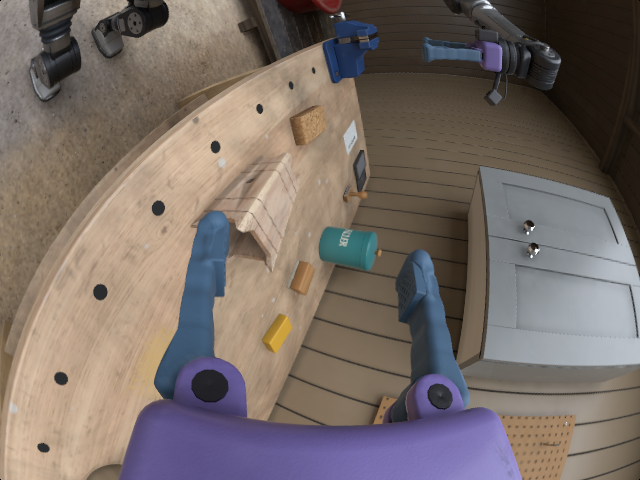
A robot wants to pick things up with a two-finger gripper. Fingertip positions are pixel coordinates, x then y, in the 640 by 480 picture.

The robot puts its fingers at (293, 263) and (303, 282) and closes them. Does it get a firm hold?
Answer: Yes

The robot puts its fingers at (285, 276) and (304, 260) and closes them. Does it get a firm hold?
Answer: No

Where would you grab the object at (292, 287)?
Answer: [[293, 295], [302, 259]]

